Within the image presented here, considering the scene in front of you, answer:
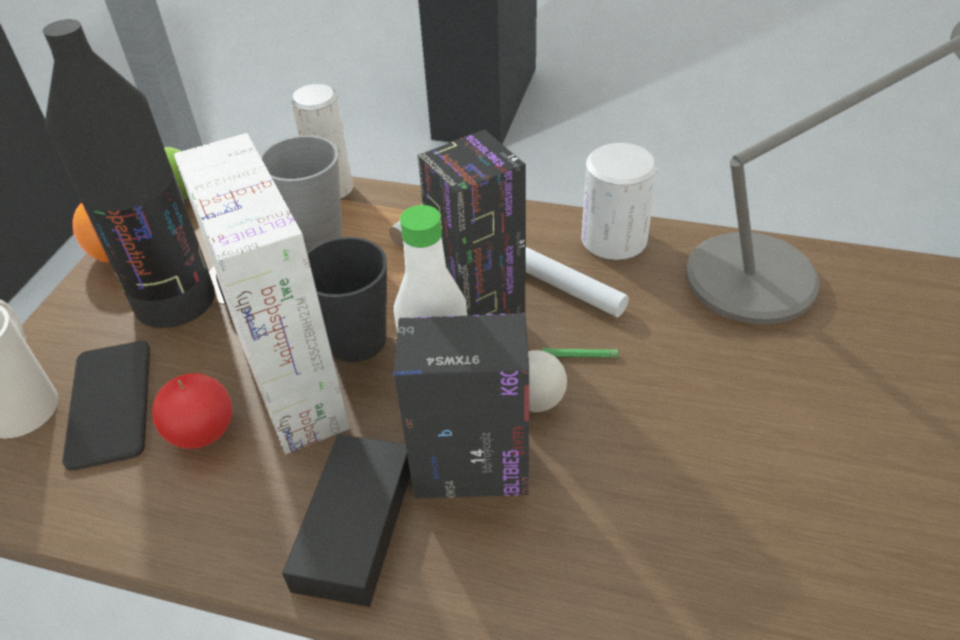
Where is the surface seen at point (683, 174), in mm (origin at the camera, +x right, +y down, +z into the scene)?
(599, -428, 2431)

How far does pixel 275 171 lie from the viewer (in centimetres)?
91.5

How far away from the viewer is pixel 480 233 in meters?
0.729

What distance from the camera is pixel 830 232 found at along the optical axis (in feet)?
7.292

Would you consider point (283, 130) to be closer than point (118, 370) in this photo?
No

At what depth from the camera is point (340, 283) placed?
32.79 inches

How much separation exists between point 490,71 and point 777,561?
6.407 feet

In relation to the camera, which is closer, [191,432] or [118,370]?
[191,432]

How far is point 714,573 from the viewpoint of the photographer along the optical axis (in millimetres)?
656

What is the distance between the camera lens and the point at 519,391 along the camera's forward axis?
24.12 inches

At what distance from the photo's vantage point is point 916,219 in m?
2.248

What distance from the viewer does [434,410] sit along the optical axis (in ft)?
2.059

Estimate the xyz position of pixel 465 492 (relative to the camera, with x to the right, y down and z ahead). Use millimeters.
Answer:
(-12, 148, 708)

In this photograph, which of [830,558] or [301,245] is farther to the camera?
[830,558]

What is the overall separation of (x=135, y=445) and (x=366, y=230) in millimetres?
359

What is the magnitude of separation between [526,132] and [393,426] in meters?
1.987

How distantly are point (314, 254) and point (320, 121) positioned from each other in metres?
0.211
